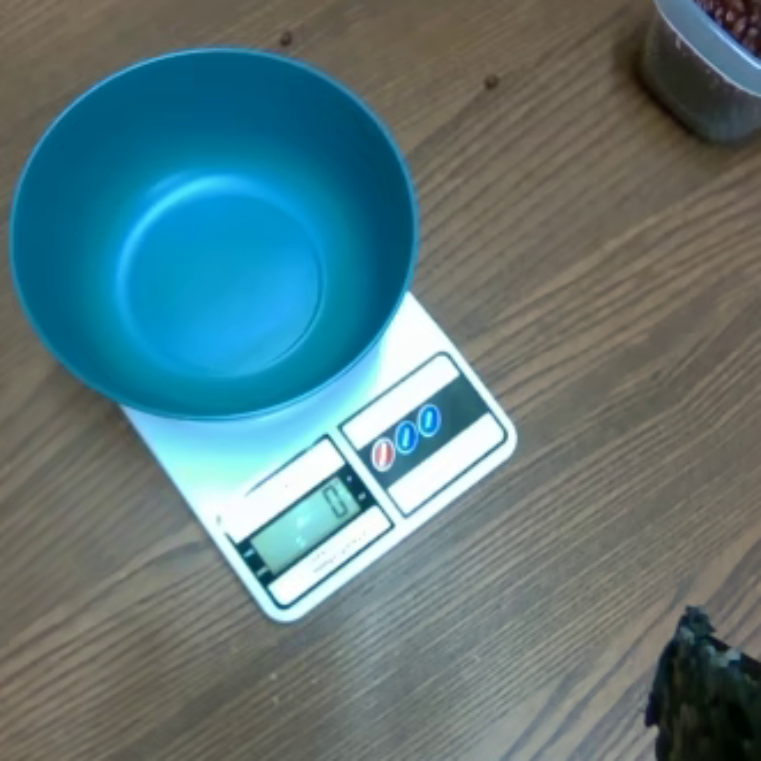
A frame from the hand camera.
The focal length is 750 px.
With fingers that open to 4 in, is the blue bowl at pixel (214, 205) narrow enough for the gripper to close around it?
No

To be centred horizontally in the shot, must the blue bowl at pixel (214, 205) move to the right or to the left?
Right

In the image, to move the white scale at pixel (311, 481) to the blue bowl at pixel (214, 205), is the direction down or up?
Up

